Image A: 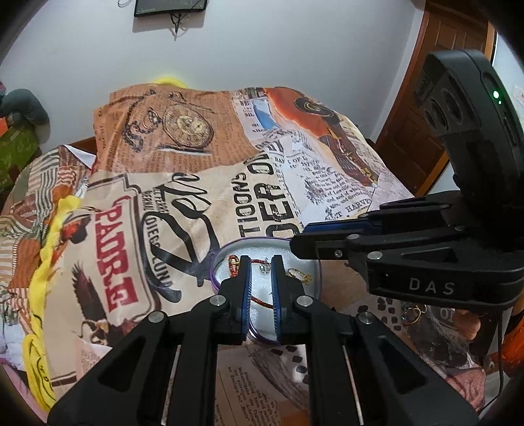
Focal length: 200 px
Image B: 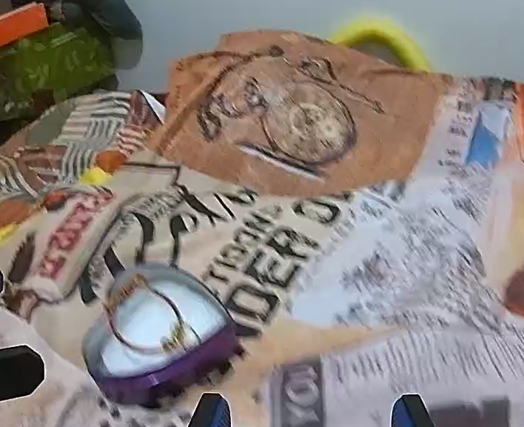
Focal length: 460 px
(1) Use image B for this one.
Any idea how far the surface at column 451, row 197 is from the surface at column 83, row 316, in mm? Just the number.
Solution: 350
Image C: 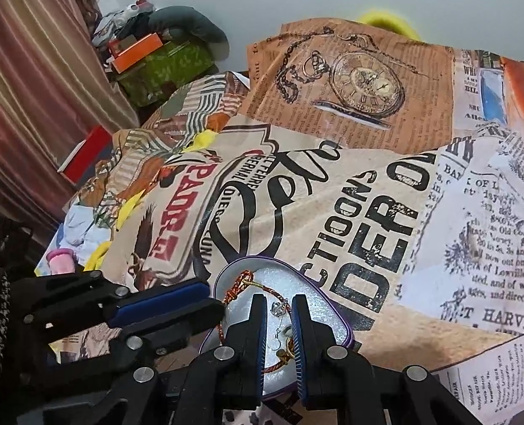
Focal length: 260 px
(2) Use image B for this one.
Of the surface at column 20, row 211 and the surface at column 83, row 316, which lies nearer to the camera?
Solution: surface at column 83, row 316
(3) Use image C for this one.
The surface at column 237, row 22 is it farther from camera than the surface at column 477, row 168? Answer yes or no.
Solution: Yes.
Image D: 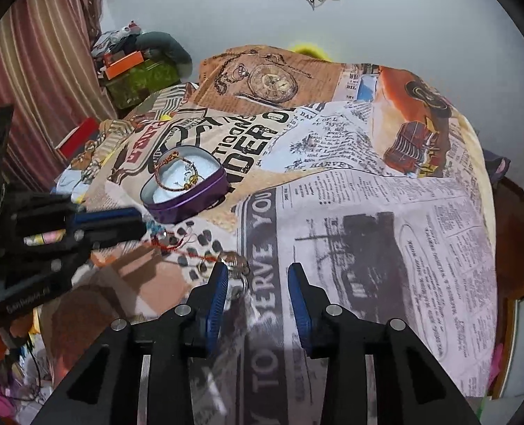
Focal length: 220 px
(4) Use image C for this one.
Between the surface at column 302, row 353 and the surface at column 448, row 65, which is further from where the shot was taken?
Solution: surface at column 448, row 65
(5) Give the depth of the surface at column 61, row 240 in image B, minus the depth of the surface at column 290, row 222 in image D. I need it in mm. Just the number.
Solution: 218
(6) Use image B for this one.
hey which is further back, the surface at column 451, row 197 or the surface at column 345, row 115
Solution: surface at column 345, row 115
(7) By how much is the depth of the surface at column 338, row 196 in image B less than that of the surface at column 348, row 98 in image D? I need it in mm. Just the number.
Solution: 66
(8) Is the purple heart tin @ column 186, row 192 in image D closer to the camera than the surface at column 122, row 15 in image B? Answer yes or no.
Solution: Yes.
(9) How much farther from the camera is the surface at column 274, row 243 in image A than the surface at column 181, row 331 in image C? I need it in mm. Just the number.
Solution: 87
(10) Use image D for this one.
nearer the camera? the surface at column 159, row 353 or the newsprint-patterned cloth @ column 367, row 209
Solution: surface at column 159, row 353
